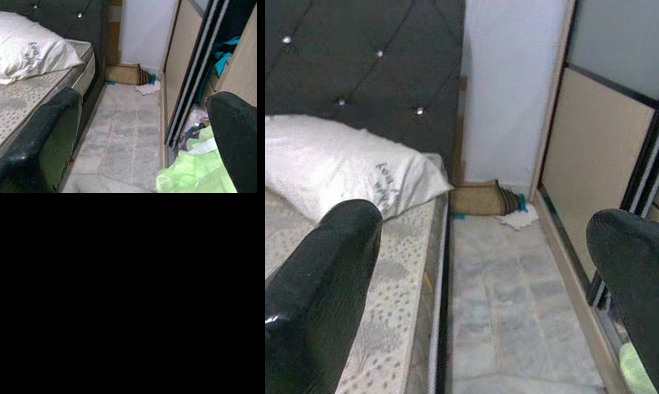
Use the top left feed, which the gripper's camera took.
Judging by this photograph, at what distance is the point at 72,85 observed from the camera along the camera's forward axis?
88.6 cm

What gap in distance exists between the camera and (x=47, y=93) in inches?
28.66

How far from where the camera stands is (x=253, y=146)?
0.222 ft

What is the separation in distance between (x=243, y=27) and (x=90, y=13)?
2.576 ft

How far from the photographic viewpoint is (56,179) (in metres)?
0.07

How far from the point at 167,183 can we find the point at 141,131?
540 millimetres

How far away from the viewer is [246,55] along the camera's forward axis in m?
0.67

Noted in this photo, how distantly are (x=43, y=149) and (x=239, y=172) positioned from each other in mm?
74

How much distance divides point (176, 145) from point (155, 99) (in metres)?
0.52

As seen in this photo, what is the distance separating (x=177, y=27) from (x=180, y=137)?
0.76 meters

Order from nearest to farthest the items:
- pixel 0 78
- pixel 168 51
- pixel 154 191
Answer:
1. pixel 0 78
2. pixel 154 191
3. pixel 168 51

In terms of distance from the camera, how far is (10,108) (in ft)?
2.08

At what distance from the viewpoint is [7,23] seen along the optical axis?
2.803 ft

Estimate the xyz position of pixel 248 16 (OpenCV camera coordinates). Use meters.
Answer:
(0.417, -0.277, 0.662)

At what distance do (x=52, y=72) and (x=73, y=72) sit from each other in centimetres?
9.6

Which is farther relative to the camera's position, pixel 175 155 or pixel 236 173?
pixel 175 155

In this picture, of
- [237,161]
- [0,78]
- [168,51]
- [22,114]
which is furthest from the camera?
[168,51]

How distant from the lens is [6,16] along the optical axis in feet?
3.04

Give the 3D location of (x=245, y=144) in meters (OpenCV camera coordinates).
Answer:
(0.043, 0.018, 0.072)

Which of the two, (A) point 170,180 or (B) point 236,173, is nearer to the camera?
(B) point 236,173

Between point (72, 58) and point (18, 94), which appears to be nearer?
point (18, 94)

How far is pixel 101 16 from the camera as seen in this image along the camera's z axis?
110.2cm

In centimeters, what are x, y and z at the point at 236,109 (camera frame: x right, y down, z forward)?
(4.4, 0.5, 7.8)
